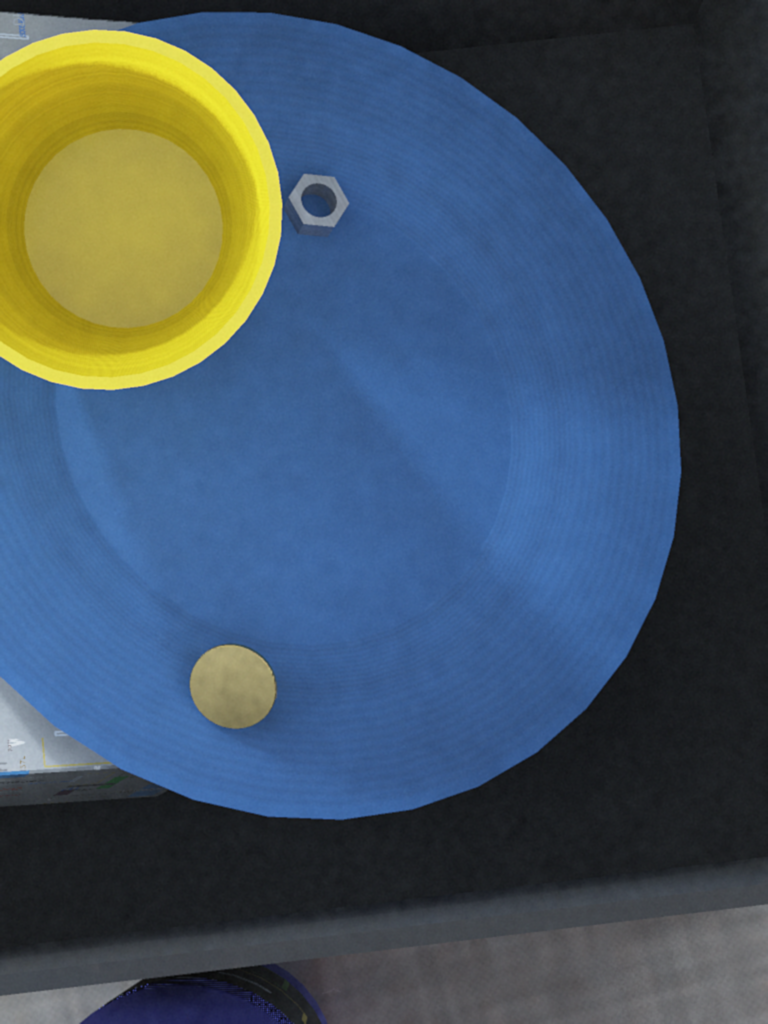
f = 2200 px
For the log: distance between the nut at pixel (320, 189) and the coin at pixel (233, 686)? Use centimetres. Number only.
Answer: 15.9
For the log: distance between the plate at pixel (356, 463) and the cup at pixel (127, 210)? Use centimetres. Number only.
Answer: 10.0
For the log: distance between the spot at (293, 280) and the spot at (82, 805)? Use centimetres. Number only.
Answer: 19.7
For the log: distance between the spot at (737, 983) and the spot at (107, 993)? Use centimetres. Number only.
Answer: 20.9
For the log: distance between the spot at (211, 373) and the spot at (497, 791)? Use centimetres. Number only.
Answer: 18.7
Given the cup at pixel (127, 210) and the spot at (107, 993), return the one closer to the camera.
Answer: cup at pixel (127, 210)
